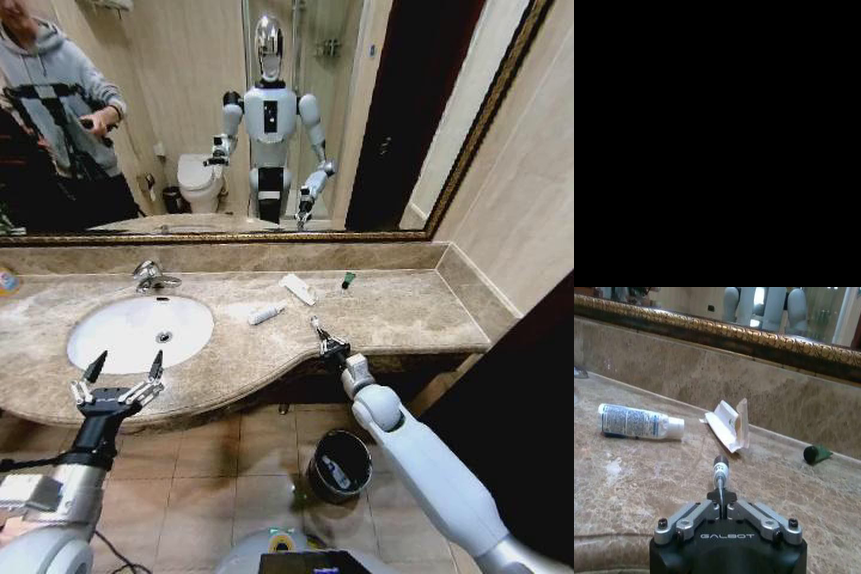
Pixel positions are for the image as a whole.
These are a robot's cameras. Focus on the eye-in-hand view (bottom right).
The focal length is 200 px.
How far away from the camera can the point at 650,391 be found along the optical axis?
0.587 m

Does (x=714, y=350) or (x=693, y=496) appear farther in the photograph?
(x=714, y=350)

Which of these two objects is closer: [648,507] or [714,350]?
[648,507]

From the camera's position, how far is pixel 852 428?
46.0 centimetres

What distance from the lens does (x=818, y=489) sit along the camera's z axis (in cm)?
32.2

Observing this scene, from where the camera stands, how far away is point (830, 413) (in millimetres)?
467

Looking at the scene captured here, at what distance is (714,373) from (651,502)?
0.361m

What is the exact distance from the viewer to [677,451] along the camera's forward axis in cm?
32.6

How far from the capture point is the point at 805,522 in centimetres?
24.5

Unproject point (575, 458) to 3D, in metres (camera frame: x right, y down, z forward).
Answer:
(-0.190, 0.028, 0.252)

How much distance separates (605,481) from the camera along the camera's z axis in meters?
0.228

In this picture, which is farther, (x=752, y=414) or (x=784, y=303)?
(x=784, y=303)

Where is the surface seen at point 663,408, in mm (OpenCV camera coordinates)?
(-139, -43, 495)

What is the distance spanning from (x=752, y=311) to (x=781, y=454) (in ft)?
3.197

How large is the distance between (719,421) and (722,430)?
0.035 metres

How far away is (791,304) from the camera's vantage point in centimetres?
117.8

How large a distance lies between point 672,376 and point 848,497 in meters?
0.461
